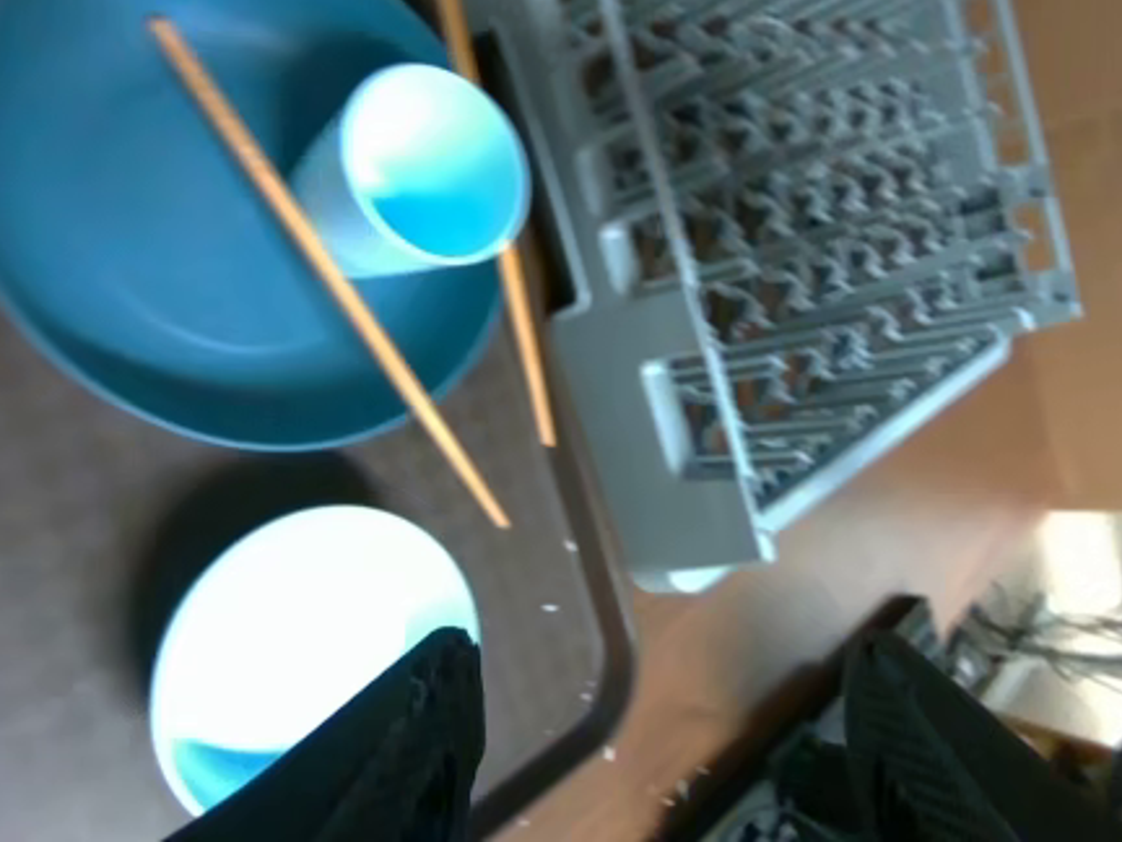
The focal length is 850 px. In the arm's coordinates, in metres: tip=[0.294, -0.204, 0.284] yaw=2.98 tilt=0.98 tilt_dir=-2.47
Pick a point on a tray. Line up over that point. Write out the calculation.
Tray: at (27, 515)
Where the gripper would land: (76, 582)
Error right in the image ≈ -0.017 m
Error up in the image ≈ 0.023 m
Image right, in the arm's axes = (cos(yaw), sin(yaw)) = (cos(2.98), sin(2.98)) = (-0.987, 0.161)
Image up, in the arm's axes = (-sin(yaw), cos(yaw)) = (-0.161, -0.987)
Move = error right × image right + error up × image up = -0.017 × (-0.987, 0.161) + 0.023 × (-0.161, -0.987) = (0.013, -0.025) m
Goal = tip + move = (0.294, -0.204) + (0.013, -0.025) = (0.307, -0.229) m
Distance to move = √(0.013² + (-0.025)²) = 0.028 m
Lined up before the move (within 0.02 m)? 0.028 ≥ 0.02, so no
